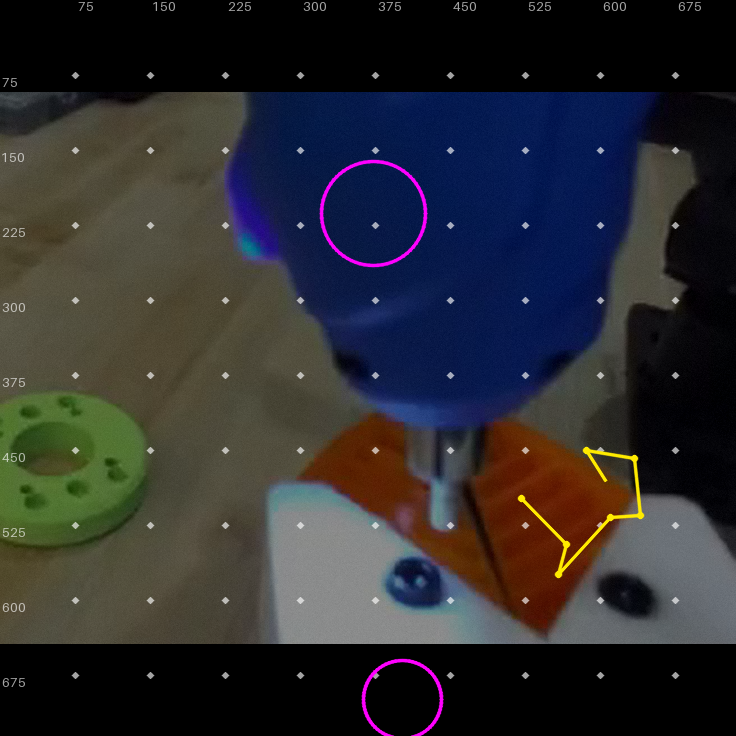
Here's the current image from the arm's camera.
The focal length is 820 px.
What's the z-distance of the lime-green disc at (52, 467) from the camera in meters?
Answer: Approximately 0.368 meters
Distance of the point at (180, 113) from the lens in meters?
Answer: Approximately 0.778 meters
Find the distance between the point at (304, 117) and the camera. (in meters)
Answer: Approximately 0.084 meters
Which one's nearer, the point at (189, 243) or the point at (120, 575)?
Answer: The point at (120, 575)
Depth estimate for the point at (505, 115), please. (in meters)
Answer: Approximately 0.079 meters
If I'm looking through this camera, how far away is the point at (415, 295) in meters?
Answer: Approximately 0.091 meters
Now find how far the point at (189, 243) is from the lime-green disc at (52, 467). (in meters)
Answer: Approximately 0.246 meters
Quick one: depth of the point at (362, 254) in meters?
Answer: Approximately 0.090 meters
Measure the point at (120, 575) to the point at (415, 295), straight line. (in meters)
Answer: Approximately 0.281 meters
